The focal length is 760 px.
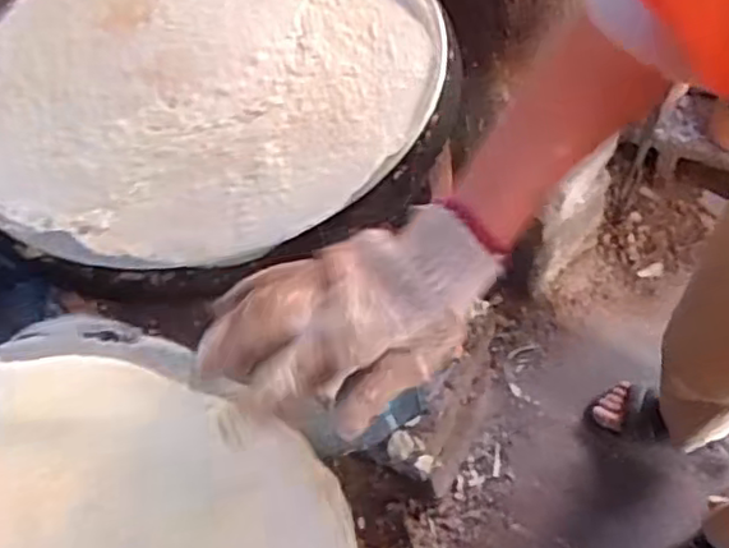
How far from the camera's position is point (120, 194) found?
0.532 metres

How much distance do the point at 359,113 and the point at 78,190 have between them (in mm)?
197

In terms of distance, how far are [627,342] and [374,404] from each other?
0.955 m

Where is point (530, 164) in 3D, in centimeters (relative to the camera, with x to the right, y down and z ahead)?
(9.3, -6.1, 41.0)

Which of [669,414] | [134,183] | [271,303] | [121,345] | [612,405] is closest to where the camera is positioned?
[271,303]

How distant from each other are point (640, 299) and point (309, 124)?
3.038ft

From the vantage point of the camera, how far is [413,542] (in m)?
1.147

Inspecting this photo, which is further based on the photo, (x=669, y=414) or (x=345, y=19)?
(x=669, y=414)

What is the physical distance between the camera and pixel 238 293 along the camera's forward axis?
0.467 m

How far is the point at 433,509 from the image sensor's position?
3.851ft

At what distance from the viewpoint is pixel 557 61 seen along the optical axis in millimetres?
378

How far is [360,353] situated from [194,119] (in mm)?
247

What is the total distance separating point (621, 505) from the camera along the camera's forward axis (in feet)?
3.737

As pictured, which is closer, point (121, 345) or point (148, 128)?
point (121, 345)

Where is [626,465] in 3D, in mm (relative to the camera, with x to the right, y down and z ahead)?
(412, 299, 1164)

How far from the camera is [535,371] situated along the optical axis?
1.265 metres

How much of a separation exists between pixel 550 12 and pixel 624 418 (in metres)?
0.709

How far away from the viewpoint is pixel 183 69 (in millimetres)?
584

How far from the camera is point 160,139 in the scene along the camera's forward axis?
0.557 metres

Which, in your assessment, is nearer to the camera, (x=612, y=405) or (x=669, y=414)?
(x=669, y=414)

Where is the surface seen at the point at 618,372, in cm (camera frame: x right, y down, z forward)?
(42.7, 16.4, 123.7)

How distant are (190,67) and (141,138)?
0.230 feet

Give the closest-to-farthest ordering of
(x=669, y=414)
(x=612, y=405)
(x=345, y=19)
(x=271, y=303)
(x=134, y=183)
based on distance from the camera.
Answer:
(x=271, y=303), (x=134, y=183), (x=345, y=19), (x=669, y=414), (x=612, y=405)
